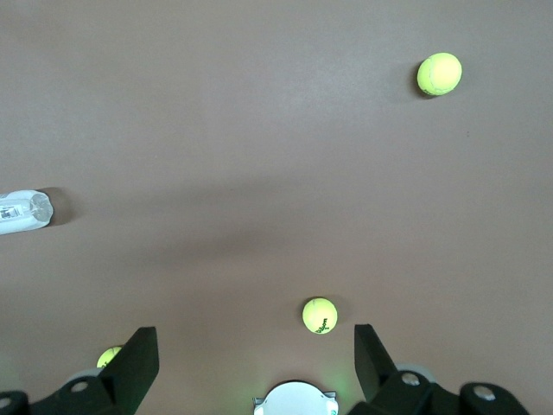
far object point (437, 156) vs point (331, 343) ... point (331, 343)
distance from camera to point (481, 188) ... 630 millimeters
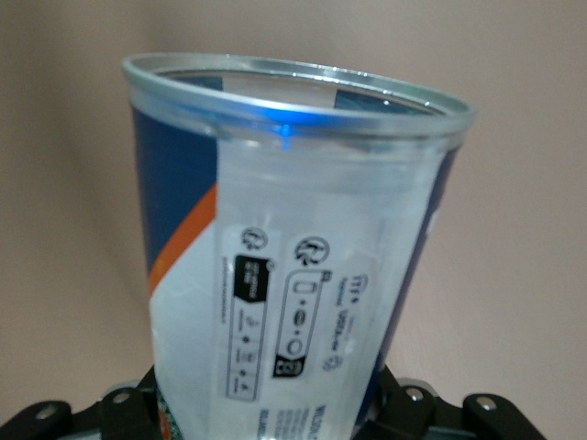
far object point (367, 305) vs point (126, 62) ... point (126, 62)
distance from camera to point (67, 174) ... 245 millimeters
